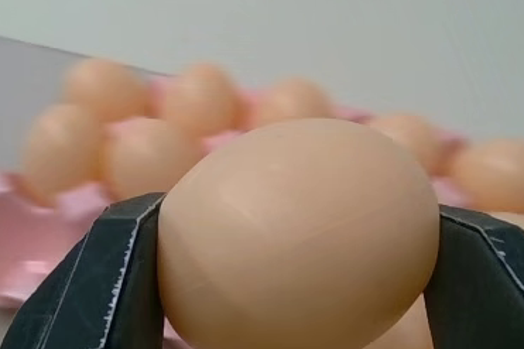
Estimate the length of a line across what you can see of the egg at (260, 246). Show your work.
Physical size ~ 4.3 cm
Edges: (158, 246), (437, 246)
Size in pixels = 437 - 158 = 279 px
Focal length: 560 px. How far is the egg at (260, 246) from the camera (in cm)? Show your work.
Distance from the camera = focal length * physical size / size in pixels = 560 * 4.3 / 279 = 8.6 cm
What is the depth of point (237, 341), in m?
0.081
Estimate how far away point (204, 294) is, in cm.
8.0
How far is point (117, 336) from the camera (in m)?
0.062
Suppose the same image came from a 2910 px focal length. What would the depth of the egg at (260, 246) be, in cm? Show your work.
Distance from the camera = focal length * physical size / size in pixels = 2910 * 4.3 / 279 = 44.8 cm
